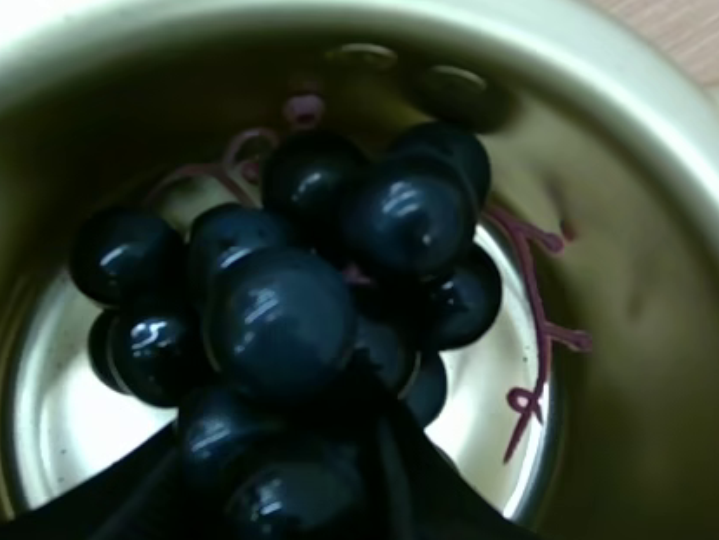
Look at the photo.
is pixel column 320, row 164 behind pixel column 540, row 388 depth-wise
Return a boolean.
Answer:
False
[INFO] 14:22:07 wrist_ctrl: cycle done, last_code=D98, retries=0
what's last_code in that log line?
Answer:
It's D98
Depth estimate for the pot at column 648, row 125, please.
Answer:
About 88 mm
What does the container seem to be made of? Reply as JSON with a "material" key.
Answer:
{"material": "metal"}
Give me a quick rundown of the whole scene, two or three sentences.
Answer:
The camera looks down into a shiny, round metal pot holding a bunch of dark grapes with reddish-purple stems. Dark gripper fingers reach in from the bottom edge, close to the grapes. A bit of light wood-look surface shows at the top right.
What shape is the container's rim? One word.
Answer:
Round
